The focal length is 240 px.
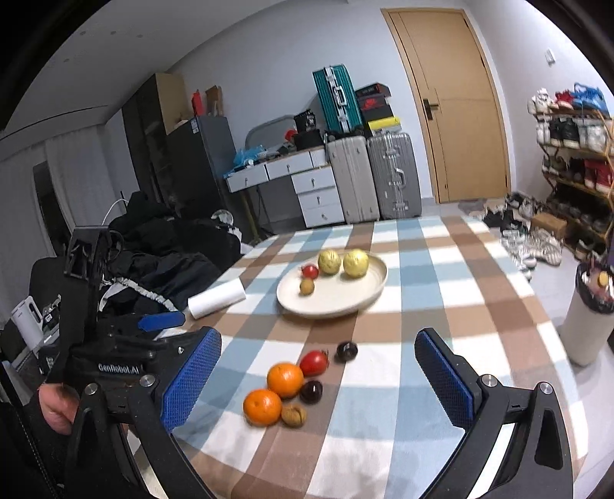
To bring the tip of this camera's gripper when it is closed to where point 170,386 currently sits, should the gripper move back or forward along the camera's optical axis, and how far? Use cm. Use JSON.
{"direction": "back", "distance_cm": 6.7}

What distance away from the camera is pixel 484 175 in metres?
1.92

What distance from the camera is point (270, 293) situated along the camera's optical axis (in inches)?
19.27

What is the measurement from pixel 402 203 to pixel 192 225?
5.173 feet

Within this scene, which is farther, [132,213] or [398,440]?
[132,213]

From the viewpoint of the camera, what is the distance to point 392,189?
1.79 metres

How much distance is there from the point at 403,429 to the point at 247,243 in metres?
2.47

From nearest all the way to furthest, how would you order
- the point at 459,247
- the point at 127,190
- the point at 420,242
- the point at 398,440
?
1. the point at 398,440
2. the point at 459,247
3. the point at 420,242
4. the point at 127,190

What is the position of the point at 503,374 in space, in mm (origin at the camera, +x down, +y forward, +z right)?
(121, 181, 207)

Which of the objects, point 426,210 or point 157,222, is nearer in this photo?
point 157,222

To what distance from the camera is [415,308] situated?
0.33m

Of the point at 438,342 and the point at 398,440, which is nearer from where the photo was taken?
the point at 438,342

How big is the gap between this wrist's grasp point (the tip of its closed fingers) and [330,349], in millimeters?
197

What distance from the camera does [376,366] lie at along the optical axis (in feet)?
0.86

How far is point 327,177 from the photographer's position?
1892 millimetres

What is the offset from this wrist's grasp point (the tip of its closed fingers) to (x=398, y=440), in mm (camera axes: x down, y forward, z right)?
(129, 40, 75)

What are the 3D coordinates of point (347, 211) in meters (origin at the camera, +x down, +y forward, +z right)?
(-0.470, 1.991, 0.257)

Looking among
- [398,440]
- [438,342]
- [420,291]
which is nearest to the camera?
[438,342]

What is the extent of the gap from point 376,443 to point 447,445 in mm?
70

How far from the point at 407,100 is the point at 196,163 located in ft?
7.22

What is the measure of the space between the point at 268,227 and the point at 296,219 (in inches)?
14.30

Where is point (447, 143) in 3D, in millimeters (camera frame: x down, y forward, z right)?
(-1228, 1879, 1304)

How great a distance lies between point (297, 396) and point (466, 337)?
0.23m

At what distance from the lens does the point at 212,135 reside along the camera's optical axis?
196.5 cm

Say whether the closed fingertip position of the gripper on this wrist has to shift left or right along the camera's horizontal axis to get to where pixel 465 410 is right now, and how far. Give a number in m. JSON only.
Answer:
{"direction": "right", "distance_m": 0.049}

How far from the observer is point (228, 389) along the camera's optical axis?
10.92 inches

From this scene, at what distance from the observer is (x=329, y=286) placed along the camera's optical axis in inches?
17.80
